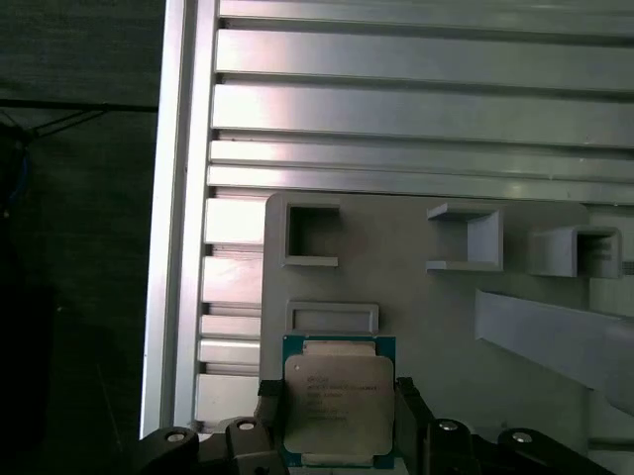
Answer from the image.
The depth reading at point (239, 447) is 0.098 m.
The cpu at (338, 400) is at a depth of 0.151 m.
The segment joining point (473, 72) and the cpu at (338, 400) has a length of 0.239 m.
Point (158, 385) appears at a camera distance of 0.264 m.
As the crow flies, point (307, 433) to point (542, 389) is 0.189 m.
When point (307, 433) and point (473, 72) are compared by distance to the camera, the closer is point (307, 433).
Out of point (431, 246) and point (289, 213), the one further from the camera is point (431, 246).
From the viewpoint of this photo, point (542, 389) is 0.258 m away.
